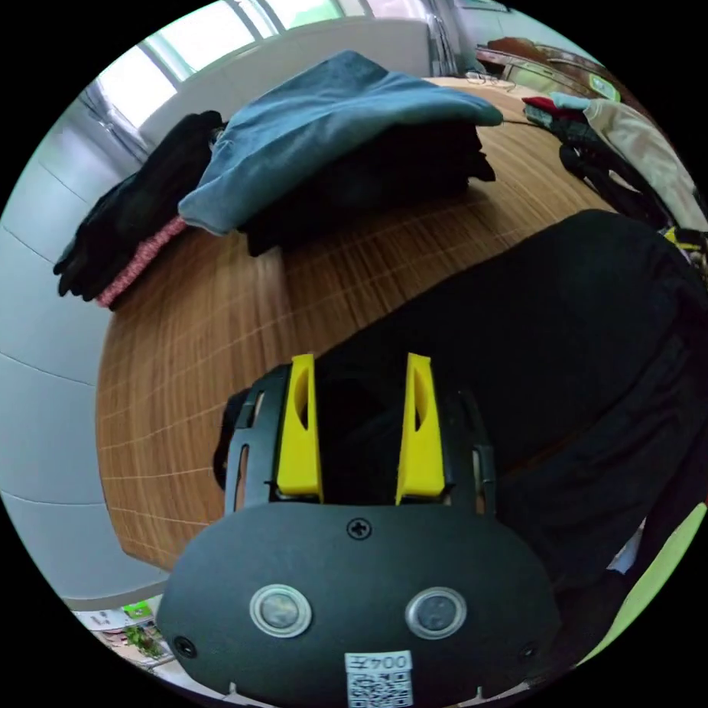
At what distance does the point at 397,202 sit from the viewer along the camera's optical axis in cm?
28.5

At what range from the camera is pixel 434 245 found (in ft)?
0.868

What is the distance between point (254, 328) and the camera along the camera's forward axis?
0.965 ft

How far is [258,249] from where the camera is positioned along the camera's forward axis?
27.2 cm

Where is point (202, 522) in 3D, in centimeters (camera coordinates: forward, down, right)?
(21.9, 25.9, -23.9)

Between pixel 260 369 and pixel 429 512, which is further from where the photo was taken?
pixel 260 369

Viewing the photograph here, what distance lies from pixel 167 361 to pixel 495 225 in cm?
62.6

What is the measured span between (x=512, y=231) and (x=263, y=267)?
15.85 inches

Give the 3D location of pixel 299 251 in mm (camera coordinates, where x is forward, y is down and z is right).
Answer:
(320, -165, -88)

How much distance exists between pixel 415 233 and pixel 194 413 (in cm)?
43.3

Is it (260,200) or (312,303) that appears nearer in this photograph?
(260,200)

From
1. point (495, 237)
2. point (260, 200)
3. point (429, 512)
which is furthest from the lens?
point (495, 237)

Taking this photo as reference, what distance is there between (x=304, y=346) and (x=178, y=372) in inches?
10.45

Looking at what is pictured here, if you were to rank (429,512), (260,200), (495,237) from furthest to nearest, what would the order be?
(495,237), (260,200), (429,512)

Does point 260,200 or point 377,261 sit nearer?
point 260,200

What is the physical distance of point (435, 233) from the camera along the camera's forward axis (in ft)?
0.885

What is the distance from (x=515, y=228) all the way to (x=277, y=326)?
15.28 inches

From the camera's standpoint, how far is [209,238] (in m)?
0.422

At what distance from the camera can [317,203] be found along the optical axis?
0.804ft

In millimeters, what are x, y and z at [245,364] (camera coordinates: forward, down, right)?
(279, 13, -151)

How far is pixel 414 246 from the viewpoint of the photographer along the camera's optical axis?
0.890 ft

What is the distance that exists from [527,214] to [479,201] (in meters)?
0.089

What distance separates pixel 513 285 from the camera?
19.4cm
